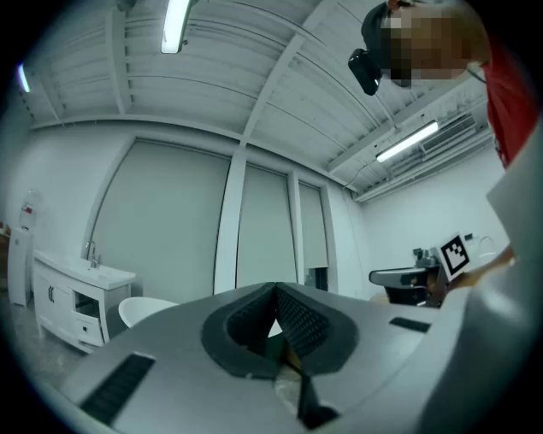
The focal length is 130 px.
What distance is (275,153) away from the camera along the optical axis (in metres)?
2.03

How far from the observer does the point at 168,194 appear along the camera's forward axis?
1303 mm

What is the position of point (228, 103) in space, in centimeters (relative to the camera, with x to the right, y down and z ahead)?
(-54.8, -145.5, 129.8)

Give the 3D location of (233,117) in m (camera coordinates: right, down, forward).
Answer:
(-0.517, -1.372, 1.483)

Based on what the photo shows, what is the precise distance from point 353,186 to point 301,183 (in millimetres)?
1378

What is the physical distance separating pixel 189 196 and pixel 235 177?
0.64 meters

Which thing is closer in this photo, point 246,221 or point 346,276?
point 246,221

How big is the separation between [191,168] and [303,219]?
6.177 ft

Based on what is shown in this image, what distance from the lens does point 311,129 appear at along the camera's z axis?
167.7 centimetres

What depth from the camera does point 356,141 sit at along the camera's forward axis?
1.77 meters

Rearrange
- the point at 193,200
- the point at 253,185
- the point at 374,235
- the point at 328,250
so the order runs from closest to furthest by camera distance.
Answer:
the point at 193,200
the point at 253,185
the point at 328,250
the point at 374,235

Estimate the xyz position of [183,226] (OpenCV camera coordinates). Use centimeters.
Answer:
(-99.6, 11.1, 129.7)

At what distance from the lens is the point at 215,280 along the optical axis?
1.18 m

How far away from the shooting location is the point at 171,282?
107.1cm

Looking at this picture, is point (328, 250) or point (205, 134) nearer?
point (205, 134)

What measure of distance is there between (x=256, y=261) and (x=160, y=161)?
186.2cm

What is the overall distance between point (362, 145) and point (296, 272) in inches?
88.28

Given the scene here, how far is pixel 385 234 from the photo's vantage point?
2318 millimetres

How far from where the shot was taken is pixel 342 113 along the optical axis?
1379mm

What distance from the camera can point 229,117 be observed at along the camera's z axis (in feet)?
4.85

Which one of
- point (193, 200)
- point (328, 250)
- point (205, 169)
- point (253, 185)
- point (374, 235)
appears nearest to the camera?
point (193, 200)

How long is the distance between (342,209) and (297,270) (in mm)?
1642
